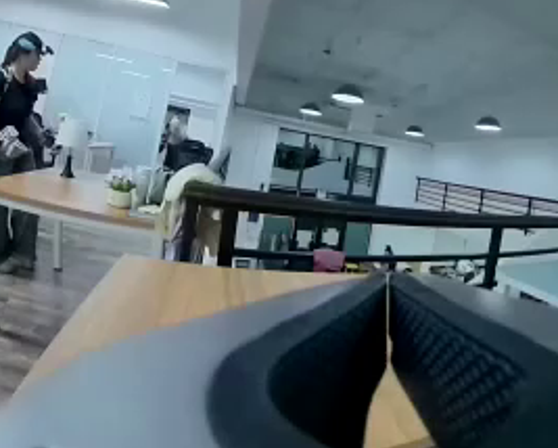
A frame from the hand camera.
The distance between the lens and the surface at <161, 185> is 189.0 centimeters.
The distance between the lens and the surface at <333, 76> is 639.5 centimeters.
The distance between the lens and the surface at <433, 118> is 651.5 centimeters.
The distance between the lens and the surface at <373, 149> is 742.0 centimeters.
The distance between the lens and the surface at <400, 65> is 517.1 centimeters.
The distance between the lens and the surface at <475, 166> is 612.8 centimeters.
